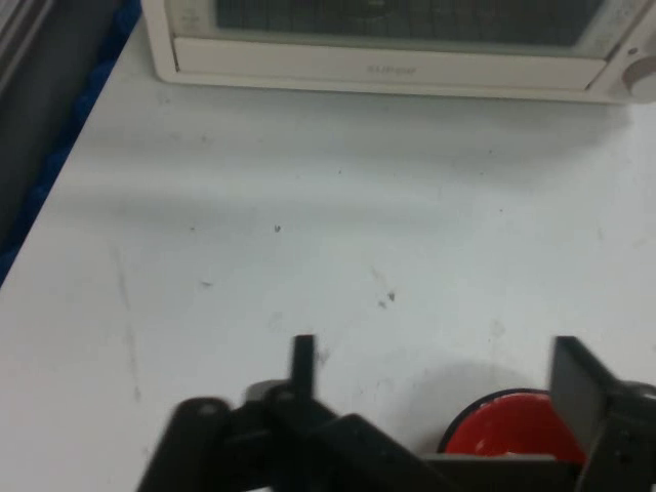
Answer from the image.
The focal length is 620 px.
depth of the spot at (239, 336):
51.6 cm
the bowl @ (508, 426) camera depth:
48.2 cm
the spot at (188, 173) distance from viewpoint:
58.2 cm
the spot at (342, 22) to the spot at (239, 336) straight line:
28.7 cm
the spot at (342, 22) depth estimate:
54.5 cm
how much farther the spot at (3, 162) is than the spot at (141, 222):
17.1 cm
